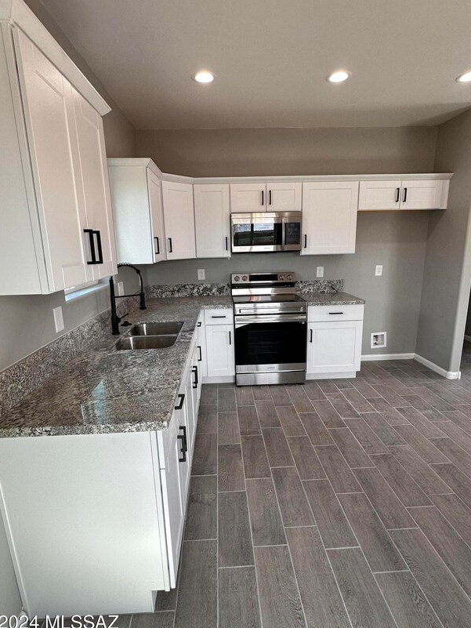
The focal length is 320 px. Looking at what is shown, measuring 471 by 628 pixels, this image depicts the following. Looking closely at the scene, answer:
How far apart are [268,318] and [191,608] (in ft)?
7.52

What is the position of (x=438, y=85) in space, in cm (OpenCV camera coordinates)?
(166, -187, 263)

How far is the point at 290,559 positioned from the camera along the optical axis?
1510 mm

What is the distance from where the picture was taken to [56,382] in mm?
1457

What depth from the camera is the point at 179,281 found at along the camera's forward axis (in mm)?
3729

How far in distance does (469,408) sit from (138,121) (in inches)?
166

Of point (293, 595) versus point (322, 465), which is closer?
point (293, 595)

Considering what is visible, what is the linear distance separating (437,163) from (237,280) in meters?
2.61

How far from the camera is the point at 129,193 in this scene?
2.51 m

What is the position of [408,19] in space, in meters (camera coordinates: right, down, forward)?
(0.99, -1.68, 1.84)

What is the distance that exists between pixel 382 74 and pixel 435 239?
1.96 metres

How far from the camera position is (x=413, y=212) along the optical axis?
374 centimetres

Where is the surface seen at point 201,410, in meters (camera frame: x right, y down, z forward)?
(-0.31, 0.90, 2.92)

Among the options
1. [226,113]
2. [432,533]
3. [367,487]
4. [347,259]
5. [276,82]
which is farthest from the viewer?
[347,259]

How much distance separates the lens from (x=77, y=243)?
51.1 inches

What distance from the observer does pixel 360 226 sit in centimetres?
377

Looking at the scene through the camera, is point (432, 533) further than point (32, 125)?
Yes

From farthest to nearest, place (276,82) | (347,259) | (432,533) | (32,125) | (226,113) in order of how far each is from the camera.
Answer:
(347,259) → (226,113) → (276,82) → (432,533) → (32,125)

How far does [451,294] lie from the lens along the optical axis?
3.42m

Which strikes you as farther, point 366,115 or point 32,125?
point 366,115

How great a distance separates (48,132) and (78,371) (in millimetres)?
1051

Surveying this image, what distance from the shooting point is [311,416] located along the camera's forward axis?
109 inches

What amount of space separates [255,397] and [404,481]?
1.47 metres
